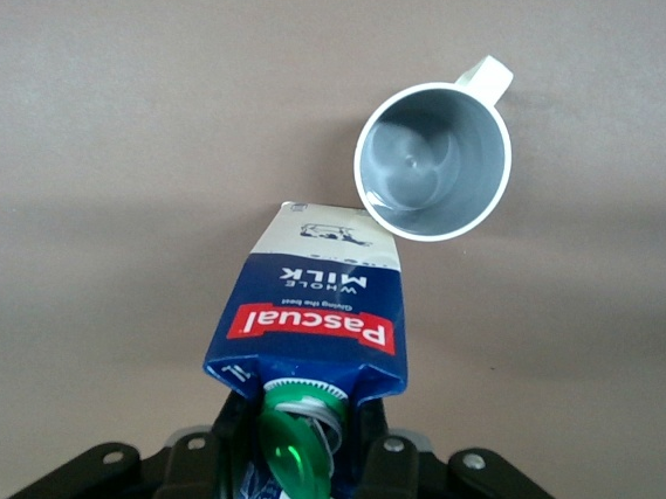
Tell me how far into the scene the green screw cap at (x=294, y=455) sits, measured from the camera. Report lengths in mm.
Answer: 128 millimetres.
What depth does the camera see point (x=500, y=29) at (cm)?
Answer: 31.0 centimetres.
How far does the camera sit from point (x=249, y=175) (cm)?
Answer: 33.8 centimetres.
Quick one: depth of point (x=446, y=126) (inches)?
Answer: 12.4 inches.
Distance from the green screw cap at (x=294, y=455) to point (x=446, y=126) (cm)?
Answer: 25.4 centimetres.
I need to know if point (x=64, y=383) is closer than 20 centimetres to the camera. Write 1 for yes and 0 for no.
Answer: 0
